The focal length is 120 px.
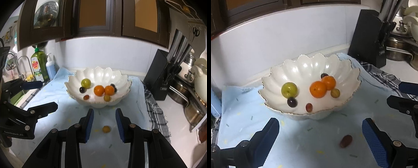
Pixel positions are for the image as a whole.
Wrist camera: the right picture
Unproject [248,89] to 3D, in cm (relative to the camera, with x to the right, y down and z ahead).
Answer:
(-24.1, 1.9, 38.7)

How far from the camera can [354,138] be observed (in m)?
0.226

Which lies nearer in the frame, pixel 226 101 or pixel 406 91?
pixel 406 91

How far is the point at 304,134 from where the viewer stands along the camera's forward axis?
253 mm

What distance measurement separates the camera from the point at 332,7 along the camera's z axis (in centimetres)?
41.4

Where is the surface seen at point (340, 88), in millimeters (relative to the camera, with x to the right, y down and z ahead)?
(75, 13, 348)

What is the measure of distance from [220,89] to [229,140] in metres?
0.207

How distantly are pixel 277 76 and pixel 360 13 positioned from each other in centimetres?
37.4

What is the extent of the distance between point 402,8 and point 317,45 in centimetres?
44.0

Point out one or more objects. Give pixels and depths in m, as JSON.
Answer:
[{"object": "pale blue cloth", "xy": [302, 159], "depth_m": 0.205}, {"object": "scalloped white bowl", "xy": [347, 71], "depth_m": 0.359}, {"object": "red grape", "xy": [309, 107], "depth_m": 0.297}, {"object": "small yellow-green fruit", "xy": [335, 93], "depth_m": 0.317}, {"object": "reddish grape", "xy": [345, 140], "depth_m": 0.217}, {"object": "dark grape", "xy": [292, 102], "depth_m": 0.309}]

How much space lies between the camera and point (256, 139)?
0.076m

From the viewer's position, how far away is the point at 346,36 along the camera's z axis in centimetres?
52.1

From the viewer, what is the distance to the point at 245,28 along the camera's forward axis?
30.8cm

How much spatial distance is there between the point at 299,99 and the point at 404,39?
48.6 centimetres

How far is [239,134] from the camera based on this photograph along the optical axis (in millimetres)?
262

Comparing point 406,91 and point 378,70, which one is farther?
point 378,70

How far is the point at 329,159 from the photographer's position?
0.198m
